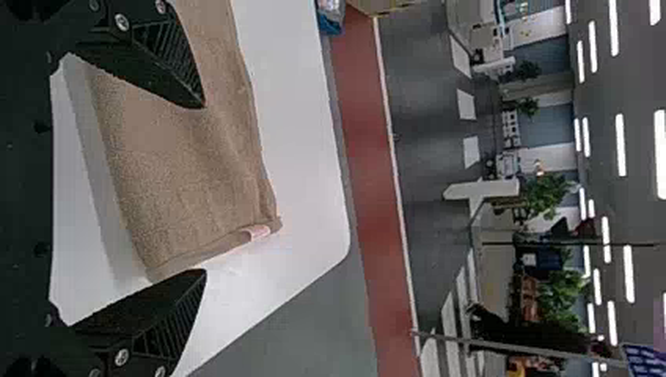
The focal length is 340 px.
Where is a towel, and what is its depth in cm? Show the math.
Location: (184, 153)
Edges: (106, 156), (254, 118)
Size in pixels = sqrt((254 - 106)**2 + (156 - 118)**2) = 153 px
Physical size ~ 15.0 cm
Depth = focal length * physical size / size in pixels = 340 * 15.0 / 153 = 33.3 cm
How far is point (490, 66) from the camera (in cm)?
820.7
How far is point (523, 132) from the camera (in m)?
12.96
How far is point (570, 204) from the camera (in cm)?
1114.1
